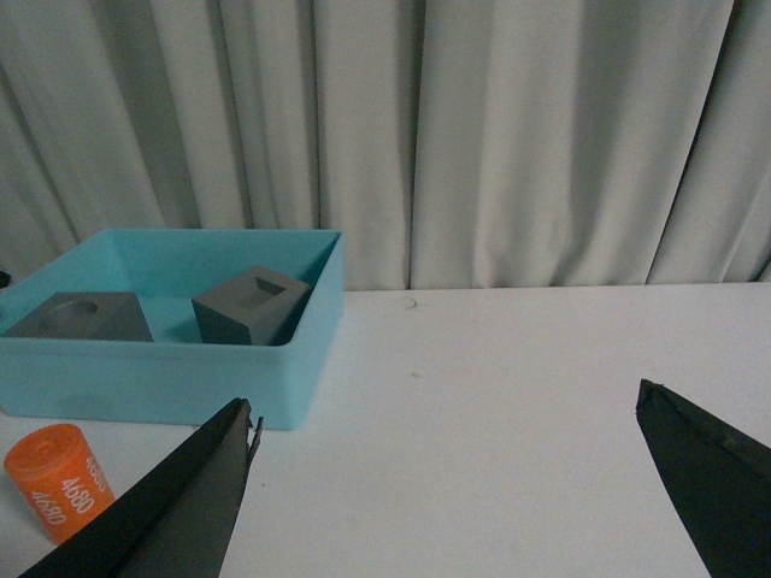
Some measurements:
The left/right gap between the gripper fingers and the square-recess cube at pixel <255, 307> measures one hundred thirty-eight millimetres left.
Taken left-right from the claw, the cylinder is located two hundred thirty-two millimetres left.
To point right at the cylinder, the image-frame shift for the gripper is down.
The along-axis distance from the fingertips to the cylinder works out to one hundred forty-one millimetres.
